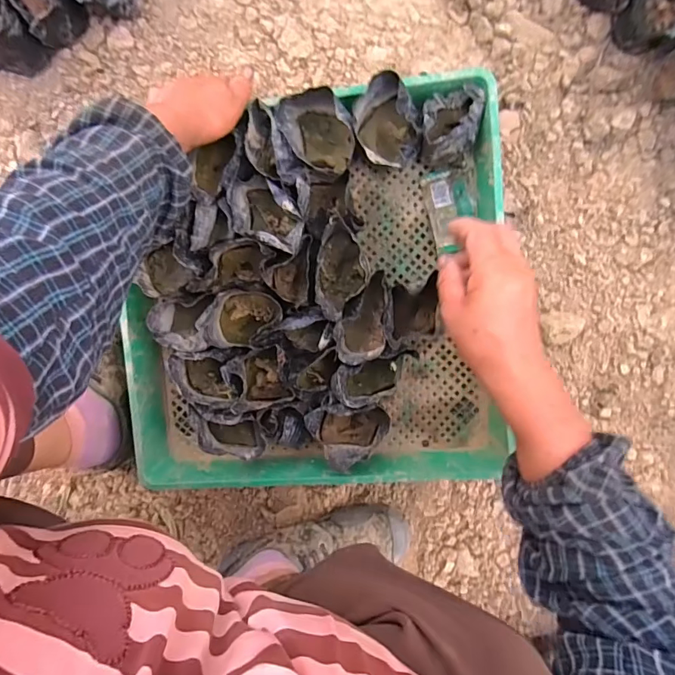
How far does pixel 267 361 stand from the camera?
1.569ft

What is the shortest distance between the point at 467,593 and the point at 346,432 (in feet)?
0.970

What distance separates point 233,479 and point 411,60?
21.36 inches

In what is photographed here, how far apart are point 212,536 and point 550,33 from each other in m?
0.767

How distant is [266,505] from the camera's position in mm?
599

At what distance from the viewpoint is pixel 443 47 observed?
21.41 inches

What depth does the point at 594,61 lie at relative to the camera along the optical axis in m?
0.524

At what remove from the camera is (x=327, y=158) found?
47.4 centimetres

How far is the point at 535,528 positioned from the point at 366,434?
0.661ft

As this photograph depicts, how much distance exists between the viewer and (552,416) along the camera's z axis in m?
0.330

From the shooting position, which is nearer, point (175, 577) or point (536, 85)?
point (175, 577)

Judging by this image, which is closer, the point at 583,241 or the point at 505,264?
the point at 505,264

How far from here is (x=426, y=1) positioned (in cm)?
53.9

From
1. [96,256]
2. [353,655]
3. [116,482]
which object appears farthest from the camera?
[116,482]

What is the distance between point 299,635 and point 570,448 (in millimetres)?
229

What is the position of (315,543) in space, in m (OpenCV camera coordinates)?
(-0.027, 0.253, 0.545)

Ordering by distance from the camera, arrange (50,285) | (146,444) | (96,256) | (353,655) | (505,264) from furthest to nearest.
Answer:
1. (146,444)
2. (505,264)
3. (96,256)
4. (50,285)
5. (353,655)

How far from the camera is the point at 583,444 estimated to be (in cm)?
33.0

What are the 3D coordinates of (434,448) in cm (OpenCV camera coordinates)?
(11.4, 12.9, 51.9)

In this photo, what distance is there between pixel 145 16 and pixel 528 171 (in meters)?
0.511

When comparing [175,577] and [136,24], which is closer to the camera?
[175,577]

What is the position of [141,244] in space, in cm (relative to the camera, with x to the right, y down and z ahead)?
(-14.3, -6.8, 32.3)

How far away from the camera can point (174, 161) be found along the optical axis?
13.78 inches
